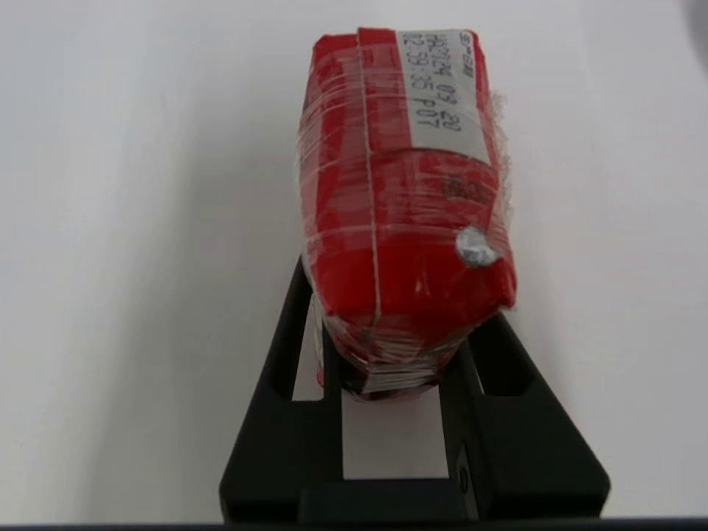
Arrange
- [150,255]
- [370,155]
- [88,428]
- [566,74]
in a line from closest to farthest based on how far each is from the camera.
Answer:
1. [370,155]
2. [88,428]
3. [150,255]
4. [566,74]

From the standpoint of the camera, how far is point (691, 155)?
0.171 m

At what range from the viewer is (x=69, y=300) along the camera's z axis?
0.491ft

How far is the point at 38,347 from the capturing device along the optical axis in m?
0.144

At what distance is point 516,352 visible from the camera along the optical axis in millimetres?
83

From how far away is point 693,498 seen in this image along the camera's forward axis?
12.8 centimetres

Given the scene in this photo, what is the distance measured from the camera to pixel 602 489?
2.46 inches

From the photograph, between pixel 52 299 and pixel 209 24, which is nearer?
pixel 52 299

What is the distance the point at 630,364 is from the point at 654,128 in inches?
3.57

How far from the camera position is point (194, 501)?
0.128 meters

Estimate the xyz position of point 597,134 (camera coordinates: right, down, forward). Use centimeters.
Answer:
(8.8, -4.8, 17.4)

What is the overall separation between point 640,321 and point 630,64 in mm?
105

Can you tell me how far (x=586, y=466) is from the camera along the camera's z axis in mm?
65

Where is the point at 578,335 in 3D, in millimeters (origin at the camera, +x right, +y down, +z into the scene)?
(69, 22, 146)

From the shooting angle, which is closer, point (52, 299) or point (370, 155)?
point (370, 155)

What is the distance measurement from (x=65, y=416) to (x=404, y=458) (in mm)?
99

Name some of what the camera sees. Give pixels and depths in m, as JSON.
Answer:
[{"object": "milk", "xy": [401, 185], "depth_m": 0.064}]

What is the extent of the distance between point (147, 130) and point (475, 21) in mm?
137
